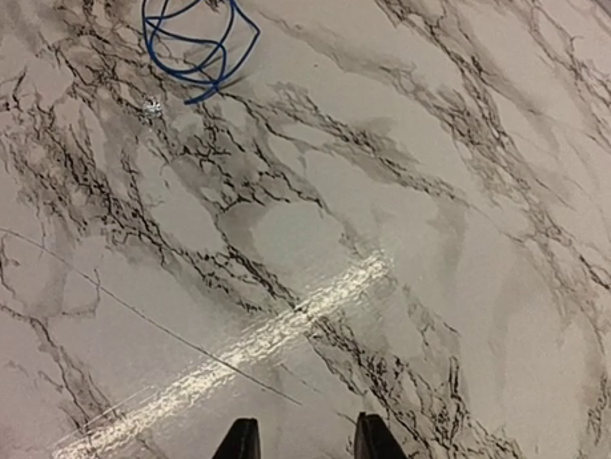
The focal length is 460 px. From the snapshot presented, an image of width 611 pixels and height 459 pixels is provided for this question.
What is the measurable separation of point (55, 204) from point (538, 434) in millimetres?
288

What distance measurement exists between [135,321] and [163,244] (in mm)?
41

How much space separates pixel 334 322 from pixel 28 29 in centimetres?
27.7

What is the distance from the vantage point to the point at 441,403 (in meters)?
0.212

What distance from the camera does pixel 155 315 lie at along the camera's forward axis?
8.31 inches

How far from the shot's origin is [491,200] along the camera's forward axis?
0.822ft

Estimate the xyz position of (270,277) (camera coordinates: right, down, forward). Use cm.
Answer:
(-1.7, 2.3, 22.4)

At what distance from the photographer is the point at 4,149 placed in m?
0.228

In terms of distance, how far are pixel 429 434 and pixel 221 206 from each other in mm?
155

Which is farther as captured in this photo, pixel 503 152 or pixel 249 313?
pixel 503 152

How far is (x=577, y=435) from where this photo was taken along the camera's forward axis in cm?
21.1

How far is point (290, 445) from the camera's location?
199mm

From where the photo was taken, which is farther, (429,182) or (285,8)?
(285,8)

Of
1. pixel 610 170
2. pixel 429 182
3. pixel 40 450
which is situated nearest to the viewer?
pixel 40 450

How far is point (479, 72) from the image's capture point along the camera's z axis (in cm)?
28.1

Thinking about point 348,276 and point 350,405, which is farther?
point 348,276

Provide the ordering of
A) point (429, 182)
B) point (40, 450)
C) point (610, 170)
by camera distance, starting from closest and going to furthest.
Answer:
point (40, 450) → point (429, 182) → point (610, 170)

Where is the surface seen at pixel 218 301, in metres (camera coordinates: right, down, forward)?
(-0.041, 0.035, 0.217)

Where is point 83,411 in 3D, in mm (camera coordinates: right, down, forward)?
(-106, 89, 192)

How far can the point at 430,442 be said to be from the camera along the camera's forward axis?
0.205 metres

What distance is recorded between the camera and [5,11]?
26.0 centimetres

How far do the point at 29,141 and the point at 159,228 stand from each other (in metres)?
0.100

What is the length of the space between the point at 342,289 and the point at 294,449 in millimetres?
81
